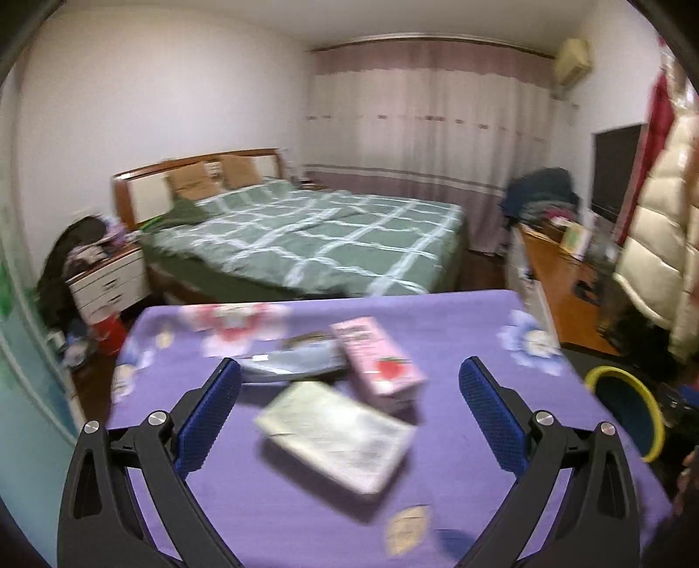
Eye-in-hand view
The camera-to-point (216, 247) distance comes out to 113.4 cm.
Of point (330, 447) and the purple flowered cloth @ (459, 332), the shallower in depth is point (330, 447).
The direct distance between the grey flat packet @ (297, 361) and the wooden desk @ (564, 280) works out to 127.4 cm.
